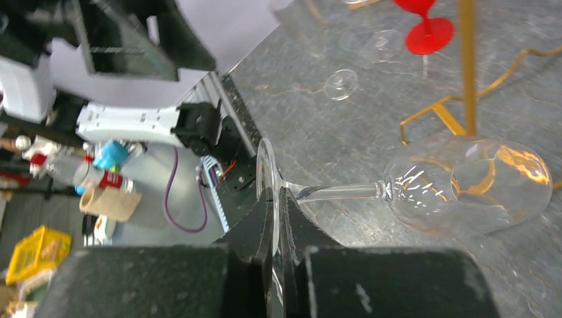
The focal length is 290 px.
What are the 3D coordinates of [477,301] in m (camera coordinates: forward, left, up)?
(0.030, -0.021, -0.015)

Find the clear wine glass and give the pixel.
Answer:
(464, 182)

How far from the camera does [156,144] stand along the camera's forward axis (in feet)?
2.67

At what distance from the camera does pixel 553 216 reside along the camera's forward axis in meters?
0.31

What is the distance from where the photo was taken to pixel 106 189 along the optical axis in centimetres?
67.3

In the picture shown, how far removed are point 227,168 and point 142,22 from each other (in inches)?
13.67

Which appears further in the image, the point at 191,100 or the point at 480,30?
the point at 191,100

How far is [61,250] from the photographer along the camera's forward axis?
7.887ft

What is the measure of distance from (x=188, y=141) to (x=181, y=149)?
246mm

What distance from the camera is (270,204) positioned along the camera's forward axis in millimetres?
115

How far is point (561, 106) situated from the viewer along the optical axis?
1.137 feet

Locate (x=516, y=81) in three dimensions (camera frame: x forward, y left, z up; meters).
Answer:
(0.383, -0.320, 0.107)

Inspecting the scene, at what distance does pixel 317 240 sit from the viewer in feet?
0.26

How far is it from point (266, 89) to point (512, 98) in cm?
44.4

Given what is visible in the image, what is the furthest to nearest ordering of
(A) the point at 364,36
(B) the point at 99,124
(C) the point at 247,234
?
1. (A) the point at 364,36
2. (B) the point at 99,124
3. (C) the point at 247,234

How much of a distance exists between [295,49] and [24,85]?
0.49 metres

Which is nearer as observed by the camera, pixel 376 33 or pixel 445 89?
pixel 445 89

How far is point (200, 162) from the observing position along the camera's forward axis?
0.68 meters
